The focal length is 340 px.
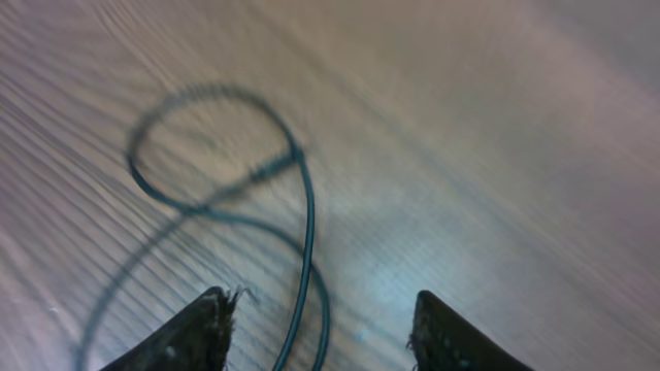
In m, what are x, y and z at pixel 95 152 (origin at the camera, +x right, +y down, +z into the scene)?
(-0.142, -0.020, 0.203)

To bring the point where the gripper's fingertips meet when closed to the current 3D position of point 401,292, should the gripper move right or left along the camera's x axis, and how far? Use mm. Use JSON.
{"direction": "right", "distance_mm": 42}

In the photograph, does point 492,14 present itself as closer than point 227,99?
No

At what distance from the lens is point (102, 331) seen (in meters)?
0.174

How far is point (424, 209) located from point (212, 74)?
0.163m

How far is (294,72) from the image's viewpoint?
0.227 metres

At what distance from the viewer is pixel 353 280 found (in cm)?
18.8

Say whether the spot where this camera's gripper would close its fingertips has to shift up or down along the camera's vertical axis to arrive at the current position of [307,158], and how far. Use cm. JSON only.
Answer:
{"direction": "up", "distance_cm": 5.1}

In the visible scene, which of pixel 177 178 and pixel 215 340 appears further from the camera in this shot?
pixel 177 178

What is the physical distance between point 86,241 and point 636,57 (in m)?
0.388

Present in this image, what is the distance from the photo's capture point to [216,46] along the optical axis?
9.05 inches

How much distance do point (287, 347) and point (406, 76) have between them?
0.186 meters

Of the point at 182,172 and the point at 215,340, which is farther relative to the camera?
the point at 182,172

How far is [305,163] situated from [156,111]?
0.334 ft

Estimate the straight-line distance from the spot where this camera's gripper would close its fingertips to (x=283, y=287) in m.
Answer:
0.096

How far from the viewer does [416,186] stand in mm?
207

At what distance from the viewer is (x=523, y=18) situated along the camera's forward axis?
0.252 metres

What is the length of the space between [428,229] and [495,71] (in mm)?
127

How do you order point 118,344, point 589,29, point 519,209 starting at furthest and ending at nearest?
point 589,29
point 519,209
point 118,344

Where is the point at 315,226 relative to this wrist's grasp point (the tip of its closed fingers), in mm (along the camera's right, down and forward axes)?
(-7, -10, 102)

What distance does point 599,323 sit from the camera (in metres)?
0.188

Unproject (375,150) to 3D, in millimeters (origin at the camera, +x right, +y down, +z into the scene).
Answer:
(31, -21, 213)

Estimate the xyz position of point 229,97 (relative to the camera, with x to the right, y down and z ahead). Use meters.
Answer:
(-0.064, -0.057, 0.219)

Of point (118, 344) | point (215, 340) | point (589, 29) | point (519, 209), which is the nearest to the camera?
point (215, 340)

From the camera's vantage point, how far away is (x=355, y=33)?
239 millimetres

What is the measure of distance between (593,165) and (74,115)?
33.6 centimetres

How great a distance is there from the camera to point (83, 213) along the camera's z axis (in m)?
0.191
